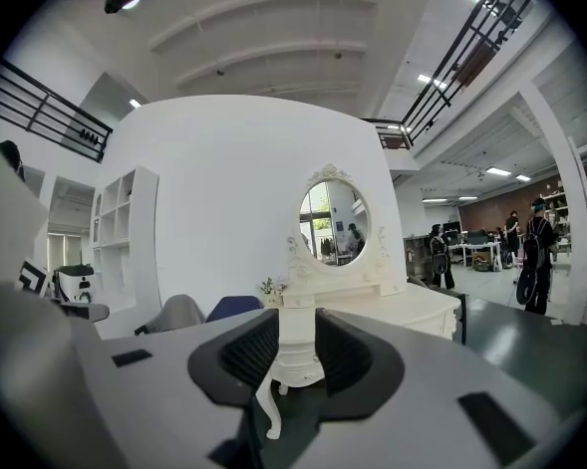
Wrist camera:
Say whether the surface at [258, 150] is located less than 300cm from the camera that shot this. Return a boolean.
true
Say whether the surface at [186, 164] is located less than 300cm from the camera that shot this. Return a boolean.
true
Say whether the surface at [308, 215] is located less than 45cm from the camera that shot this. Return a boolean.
false
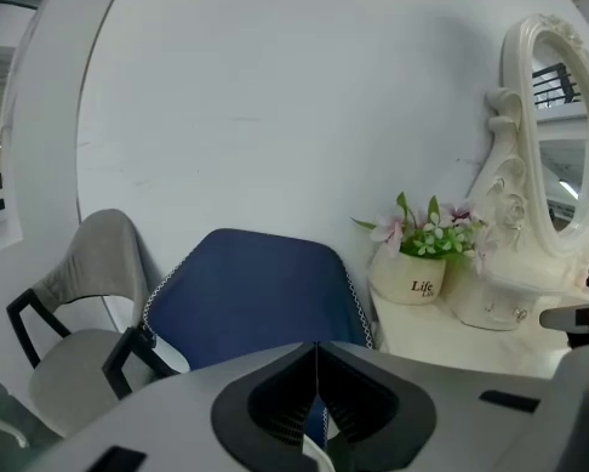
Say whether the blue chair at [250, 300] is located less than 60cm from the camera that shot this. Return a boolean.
true
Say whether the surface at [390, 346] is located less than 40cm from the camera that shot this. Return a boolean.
true
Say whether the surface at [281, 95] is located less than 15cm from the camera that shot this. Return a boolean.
false
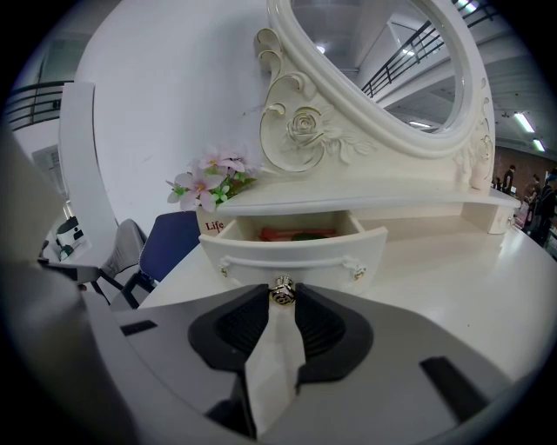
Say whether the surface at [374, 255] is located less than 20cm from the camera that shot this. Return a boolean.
true
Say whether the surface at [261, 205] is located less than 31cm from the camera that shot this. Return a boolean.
true
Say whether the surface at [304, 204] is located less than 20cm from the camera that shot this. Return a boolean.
true
